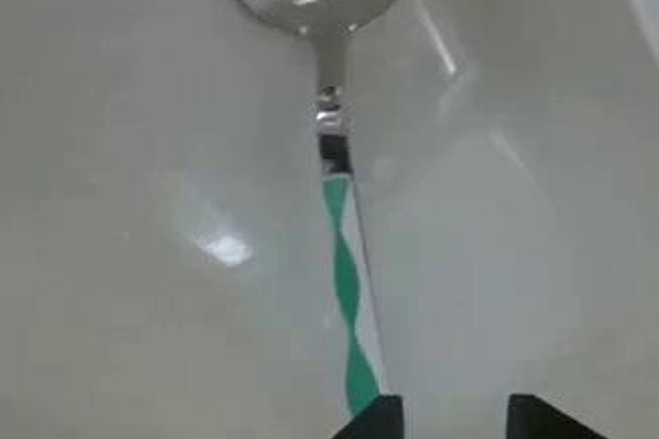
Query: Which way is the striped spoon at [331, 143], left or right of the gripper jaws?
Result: Left
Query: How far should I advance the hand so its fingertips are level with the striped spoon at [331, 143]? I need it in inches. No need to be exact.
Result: About 3 inches
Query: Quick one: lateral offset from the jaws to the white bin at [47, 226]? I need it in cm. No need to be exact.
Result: Left: 9 centimetres
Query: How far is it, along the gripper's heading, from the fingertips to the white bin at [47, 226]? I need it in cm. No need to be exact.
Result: About 5 centimetres
